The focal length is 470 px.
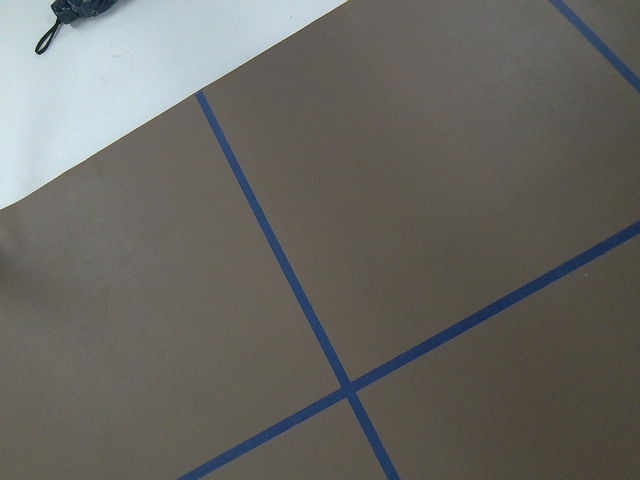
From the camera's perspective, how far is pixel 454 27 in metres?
0.53

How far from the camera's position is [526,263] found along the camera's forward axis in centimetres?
44.0

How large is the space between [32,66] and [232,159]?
52.0 centimetres

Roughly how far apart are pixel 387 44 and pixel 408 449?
0.43m

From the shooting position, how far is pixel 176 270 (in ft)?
1.70

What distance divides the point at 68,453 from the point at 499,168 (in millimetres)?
537

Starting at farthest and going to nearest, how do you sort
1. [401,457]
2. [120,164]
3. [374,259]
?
[120,164] > [374,259] > [401,457]

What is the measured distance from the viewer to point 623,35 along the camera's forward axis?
0.48 metres

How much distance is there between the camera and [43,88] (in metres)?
0.79

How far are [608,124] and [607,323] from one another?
19.8 centimetres

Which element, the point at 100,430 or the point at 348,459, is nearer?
the point at 348,459

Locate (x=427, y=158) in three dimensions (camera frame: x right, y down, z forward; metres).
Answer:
(0.113, -0.089, 0.491)

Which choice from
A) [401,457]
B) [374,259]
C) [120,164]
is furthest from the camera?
[120,164]

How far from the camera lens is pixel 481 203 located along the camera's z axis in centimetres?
46.6

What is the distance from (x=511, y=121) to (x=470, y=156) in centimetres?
5.6

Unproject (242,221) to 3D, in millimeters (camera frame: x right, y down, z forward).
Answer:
(-87, -24, 518)

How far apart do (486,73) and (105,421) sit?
550 mm

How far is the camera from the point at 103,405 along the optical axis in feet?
1.62

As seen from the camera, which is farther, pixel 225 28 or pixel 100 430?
pixel 225 28

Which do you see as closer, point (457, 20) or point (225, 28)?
point (457, 20)

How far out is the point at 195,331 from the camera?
49.4 cm

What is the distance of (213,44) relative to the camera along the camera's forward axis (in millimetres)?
730

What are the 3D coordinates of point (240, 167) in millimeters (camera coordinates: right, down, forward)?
(-93, -87, 538)
